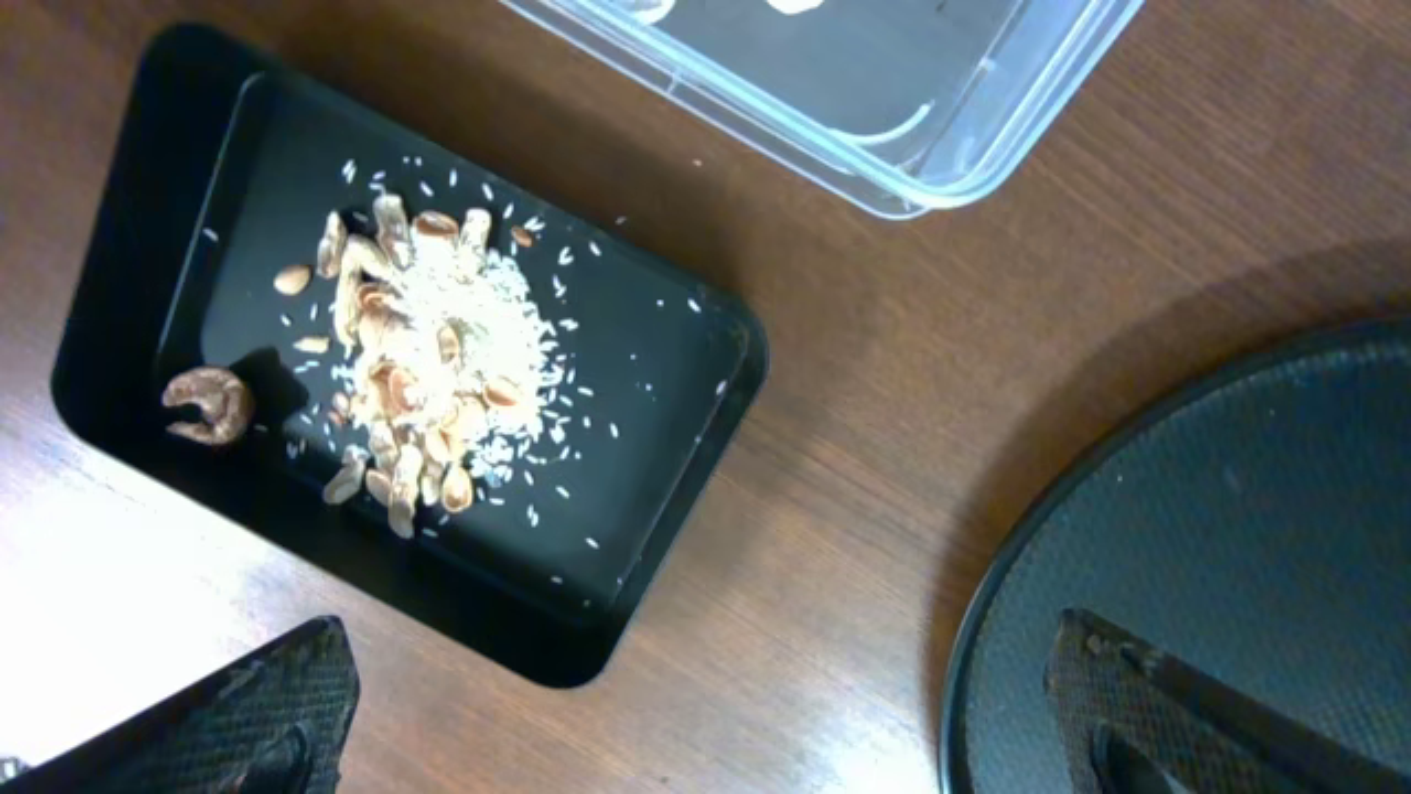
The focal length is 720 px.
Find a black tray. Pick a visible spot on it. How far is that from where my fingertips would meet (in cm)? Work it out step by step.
Where the fingertips would meet: pixel (701, 653), depth ≈ 9.5 cm
Black tray: pixel (243, 135), depth ≈ 30.8 cm
Forward = object depth − fingertip depth = 30.8 − 9.5 = 21.3 cm
Right of the fingertips ≈ -20.1 cm
Down from the fingertips ≈ -14.9 cm
Distance = √(forward² + right² + down²) = √(21.3² + (-20.1)² + (-14.9)²) = 32.9 cm
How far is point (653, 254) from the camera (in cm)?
29.4
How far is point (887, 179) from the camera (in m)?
0.285
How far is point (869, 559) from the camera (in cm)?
32.4
